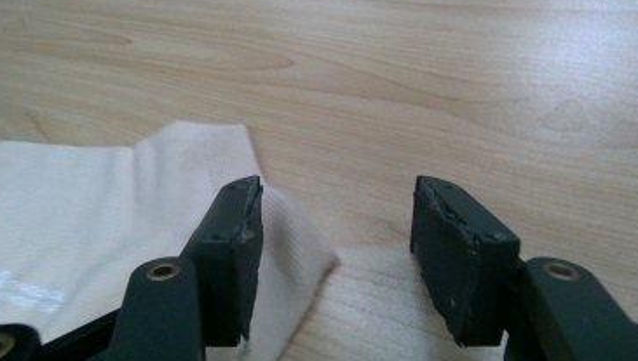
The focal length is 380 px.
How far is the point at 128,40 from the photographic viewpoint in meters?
0.20

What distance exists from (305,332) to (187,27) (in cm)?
16.8

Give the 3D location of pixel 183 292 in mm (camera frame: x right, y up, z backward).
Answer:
(-22, -19, -62)

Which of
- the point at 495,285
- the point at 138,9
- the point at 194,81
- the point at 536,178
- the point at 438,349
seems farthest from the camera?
the point at 138,9

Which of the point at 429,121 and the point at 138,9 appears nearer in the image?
the point at 429,121

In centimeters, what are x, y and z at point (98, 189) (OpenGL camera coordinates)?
(-8.7, -0.3, -14.6)

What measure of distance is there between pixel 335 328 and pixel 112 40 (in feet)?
0.64

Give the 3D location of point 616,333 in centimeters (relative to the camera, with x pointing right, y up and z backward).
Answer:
(4.2, -2.2, -5.4)

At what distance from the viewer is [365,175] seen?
129mm

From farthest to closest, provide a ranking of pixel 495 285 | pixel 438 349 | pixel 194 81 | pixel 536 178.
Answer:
1. pixel 194 81
2. pixel 536 178
3. pixel 438 349
4. pixel 495 285

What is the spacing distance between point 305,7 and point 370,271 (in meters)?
0.14

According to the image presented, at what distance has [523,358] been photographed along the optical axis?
2.61 inches

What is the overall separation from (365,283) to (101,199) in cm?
10.5

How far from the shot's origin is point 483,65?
0.15 m

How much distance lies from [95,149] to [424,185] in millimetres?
141

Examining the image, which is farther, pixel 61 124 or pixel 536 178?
pixel 61 124

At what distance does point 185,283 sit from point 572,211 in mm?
106

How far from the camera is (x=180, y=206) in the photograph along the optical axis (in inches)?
5.23

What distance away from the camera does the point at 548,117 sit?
128 millimetres

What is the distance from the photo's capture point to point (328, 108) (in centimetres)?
14.9

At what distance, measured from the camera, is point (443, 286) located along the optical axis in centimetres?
8.1

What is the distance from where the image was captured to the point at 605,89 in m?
0.13
